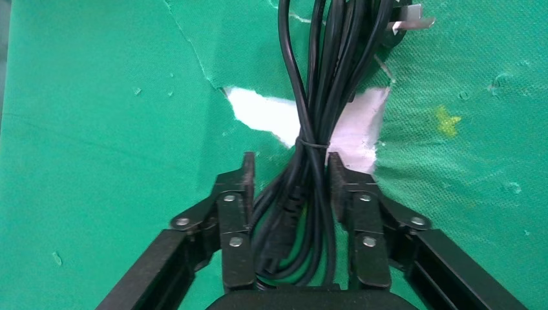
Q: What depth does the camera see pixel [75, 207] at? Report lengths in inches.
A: Approximately 10.2 inches.
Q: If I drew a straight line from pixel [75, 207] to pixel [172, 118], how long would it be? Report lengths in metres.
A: Roughly 0.138 metres.
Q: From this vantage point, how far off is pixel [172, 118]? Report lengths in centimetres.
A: I'd say 21.6 centimetres.
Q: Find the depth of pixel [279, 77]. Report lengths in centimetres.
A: I'd say 18.5 centimetres.
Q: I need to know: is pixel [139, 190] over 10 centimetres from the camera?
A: yes
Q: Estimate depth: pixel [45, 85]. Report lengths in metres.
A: Its depth is about 0.264 metres.
